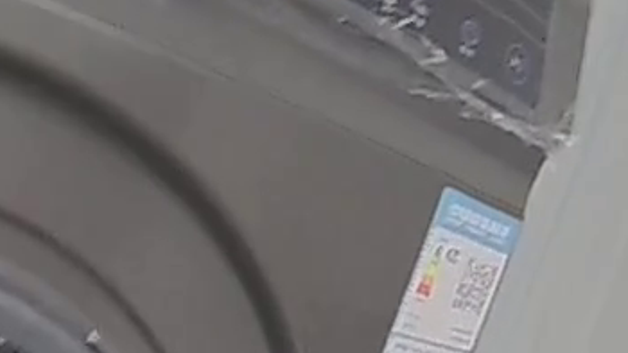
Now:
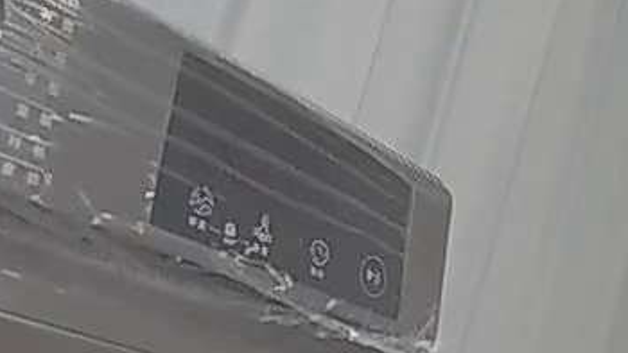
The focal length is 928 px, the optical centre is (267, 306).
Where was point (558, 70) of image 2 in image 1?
out of view
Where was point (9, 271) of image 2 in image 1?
[186, 15]
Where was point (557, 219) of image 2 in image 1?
out of view
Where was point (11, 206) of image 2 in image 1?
out of view
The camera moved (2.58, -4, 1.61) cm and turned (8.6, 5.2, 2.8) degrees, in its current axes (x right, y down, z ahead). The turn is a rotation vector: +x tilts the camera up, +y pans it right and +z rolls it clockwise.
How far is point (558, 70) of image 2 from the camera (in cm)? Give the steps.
In image 1: out of view, so can't triangulate
Depth by eye ~ 148.4 cm
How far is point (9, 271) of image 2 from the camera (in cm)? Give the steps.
In image 1: (186, 15)
Lens distortion: too large to triangulate
Depth by eye ~ 31.0 cm
